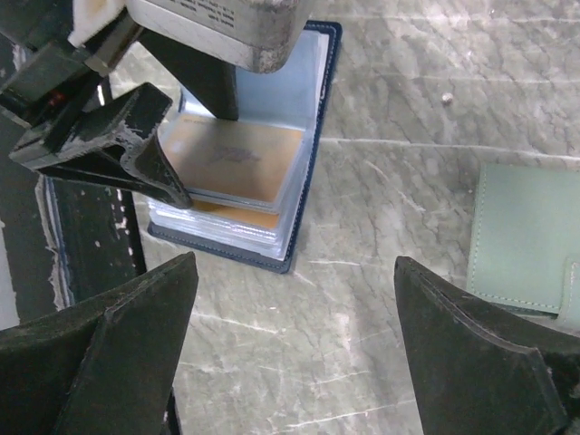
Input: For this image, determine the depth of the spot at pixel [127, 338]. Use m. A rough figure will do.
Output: 0.10 m
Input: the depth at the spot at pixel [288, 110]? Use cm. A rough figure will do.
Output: 23 cm
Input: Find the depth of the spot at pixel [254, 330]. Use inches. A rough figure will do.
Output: 10 in
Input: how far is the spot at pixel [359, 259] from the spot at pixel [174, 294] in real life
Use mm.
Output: 137 mm
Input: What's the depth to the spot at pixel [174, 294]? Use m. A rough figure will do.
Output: 0.13 m
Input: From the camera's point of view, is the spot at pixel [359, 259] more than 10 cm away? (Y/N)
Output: Y
